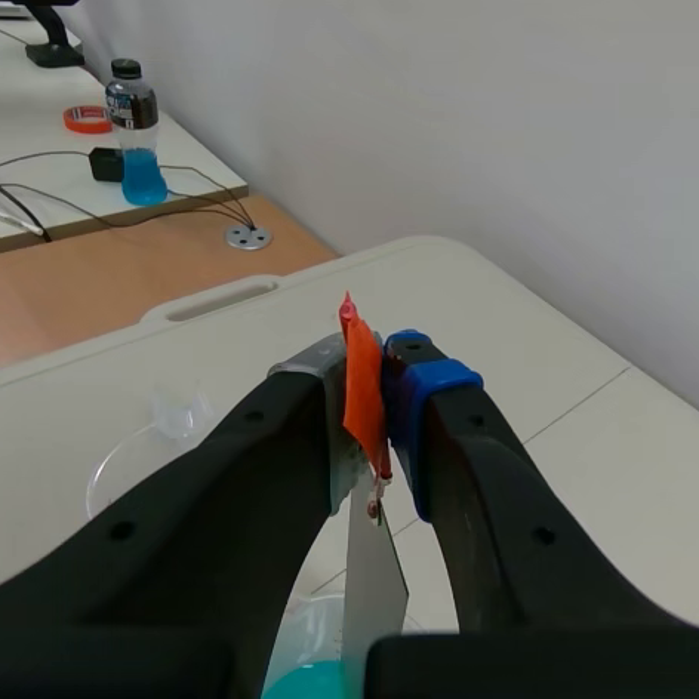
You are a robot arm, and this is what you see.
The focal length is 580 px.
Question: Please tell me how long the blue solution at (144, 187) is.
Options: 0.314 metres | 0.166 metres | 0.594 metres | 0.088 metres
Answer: 0.088 metres

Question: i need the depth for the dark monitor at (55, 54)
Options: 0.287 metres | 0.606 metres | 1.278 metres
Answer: 1.278 metres

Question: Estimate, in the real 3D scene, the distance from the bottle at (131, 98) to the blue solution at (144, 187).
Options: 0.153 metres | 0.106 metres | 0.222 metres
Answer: 0.153 metres

